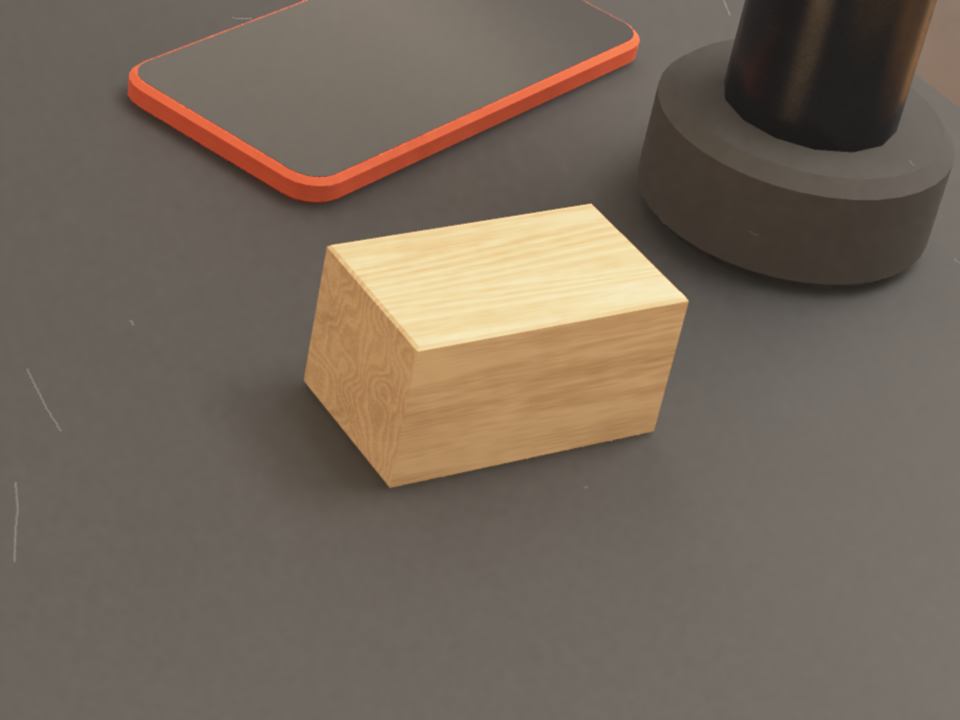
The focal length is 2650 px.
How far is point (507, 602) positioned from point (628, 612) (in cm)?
2.8

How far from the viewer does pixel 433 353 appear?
591 mm

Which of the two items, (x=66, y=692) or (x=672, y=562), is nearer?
(x=66, y=692)

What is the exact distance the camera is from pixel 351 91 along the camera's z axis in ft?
2.442

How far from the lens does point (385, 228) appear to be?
70.4 centimetres

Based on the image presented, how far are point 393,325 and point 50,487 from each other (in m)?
0.084

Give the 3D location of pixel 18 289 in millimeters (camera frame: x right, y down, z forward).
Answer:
(-113, -17, 650)

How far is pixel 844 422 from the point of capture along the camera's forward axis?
2.188 ft

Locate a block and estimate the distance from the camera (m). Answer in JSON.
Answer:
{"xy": [491, 342], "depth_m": 0.599}

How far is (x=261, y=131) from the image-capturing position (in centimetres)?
71.7

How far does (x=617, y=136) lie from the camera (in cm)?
76.8

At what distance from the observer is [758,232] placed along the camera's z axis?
705mm

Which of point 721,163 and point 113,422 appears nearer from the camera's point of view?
point 113,422

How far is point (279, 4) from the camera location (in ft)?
2.616

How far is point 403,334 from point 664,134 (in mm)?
153

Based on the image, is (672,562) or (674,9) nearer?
(672,562)

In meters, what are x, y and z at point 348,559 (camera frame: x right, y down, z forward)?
(-0.029, 0.044, 0.587)

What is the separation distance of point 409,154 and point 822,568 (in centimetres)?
18.2
